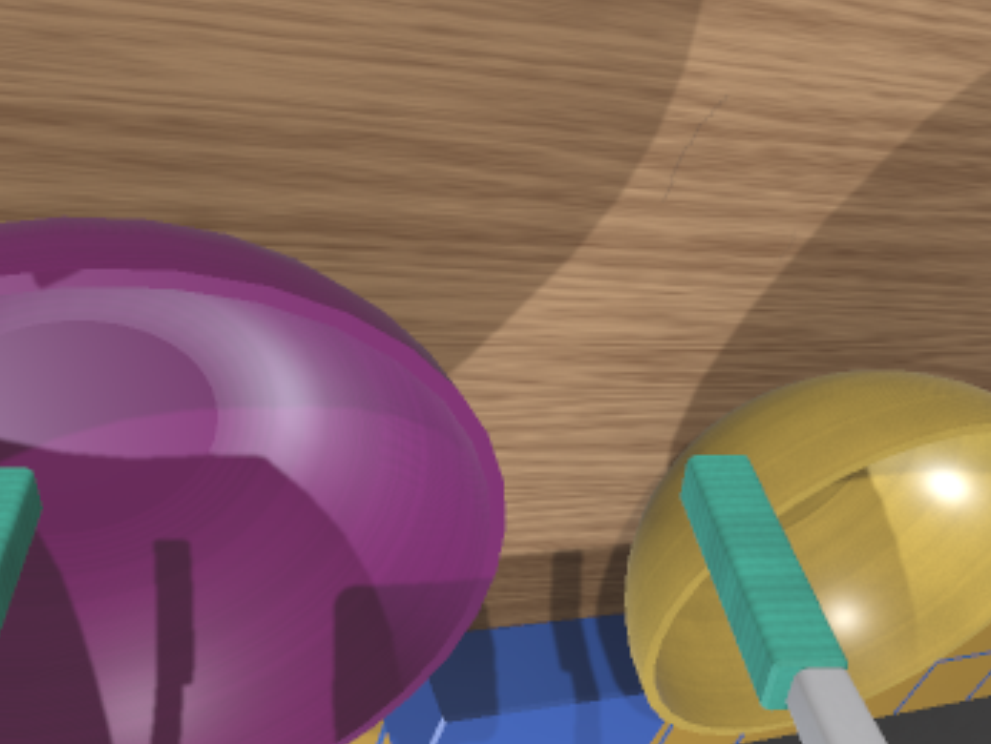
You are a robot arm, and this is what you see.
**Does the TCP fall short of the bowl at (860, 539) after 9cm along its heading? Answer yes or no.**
yes

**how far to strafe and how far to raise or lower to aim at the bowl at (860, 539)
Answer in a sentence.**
Depth aside, aligning with the bowl at (860, 539) needs a move of 14.9cm to the right and 13.5cm down.

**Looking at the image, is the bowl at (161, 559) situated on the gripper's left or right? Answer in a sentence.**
To reach the bowl at (161, 559), the hand has to go left.

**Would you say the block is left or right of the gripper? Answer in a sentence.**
Relative to the end effector, the block falls on the right.

